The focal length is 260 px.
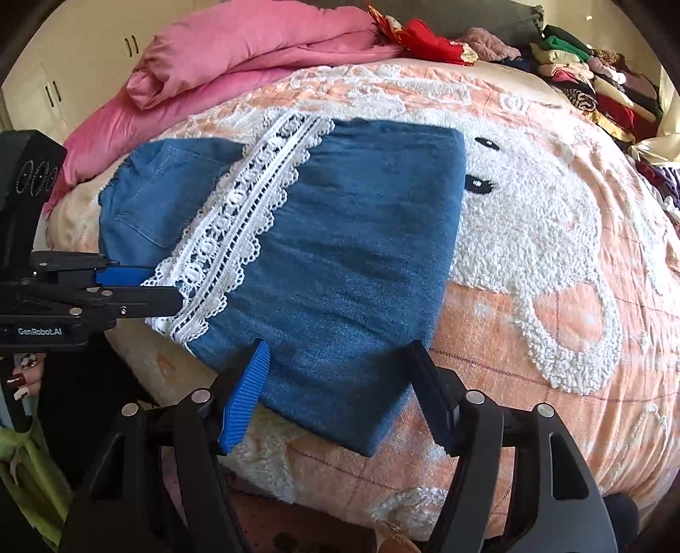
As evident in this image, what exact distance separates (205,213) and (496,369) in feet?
0.657

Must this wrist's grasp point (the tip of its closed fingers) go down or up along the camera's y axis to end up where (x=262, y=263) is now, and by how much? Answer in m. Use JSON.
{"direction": "up", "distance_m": 0.045}

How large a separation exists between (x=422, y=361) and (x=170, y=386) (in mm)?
168

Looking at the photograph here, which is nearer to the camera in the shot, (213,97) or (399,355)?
(399,355)

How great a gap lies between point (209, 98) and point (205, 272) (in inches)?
24.21

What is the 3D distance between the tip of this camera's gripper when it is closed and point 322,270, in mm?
43

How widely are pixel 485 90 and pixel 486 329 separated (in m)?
0.528

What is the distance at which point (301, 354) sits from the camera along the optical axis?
0.377ft

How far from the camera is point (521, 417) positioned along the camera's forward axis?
0.061m

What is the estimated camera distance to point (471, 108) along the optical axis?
0.289 metres

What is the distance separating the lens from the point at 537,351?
103mm

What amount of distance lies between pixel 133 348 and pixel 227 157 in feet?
0.637

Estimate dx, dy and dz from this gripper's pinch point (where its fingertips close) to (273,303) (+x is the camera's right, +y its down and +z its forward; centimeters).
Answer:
(-3.3, -2.4, 0.1)

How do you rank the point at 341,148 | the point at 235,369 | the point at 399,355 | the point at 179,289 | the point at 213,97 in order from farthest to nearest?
the point at 213,97 > the point at 341,148 > the point at 179,289 > the point at 399,355 > the point at 235,369

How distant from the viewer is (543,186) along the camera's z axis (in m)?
0.167

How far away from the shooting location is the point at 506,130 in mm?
247

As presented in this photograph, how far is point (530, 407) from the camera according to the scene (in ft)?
0.300

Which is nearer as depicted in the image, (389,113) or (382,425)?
(382,425)

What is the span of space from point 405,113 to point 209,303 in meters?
0.303

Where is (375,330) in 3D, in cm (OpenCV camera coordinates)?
(1.8, 2.3, 11.7)

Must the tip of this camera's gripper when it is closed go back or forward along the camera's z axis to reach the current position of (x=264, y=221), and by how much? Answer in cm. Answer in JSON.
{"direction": "forward", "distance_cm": 2.4}

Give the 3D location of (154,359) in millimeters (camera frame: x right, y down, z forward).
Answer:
(-138, 60, 155)

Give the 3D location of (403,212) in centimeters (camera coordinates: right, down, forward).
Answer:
(3.8, -3.8, 14.3)

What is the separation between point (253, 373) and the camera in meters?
0.095

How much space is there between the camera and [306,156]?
17.1 cm

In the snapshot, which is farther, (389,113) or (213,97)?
(213,97)

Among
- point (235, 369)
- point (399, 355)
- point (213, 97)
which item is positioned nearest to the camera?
point (235, 369)
